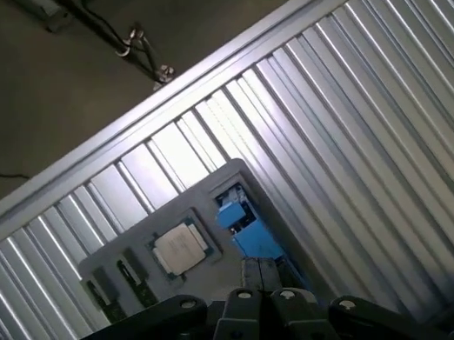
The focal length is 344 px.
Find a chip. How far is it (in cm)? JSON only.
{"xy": [181, 251], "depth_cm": 33.6}
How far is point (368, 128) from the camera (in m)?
0.366
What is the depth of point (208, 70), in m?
0.371
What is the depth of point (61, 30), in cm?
126.4
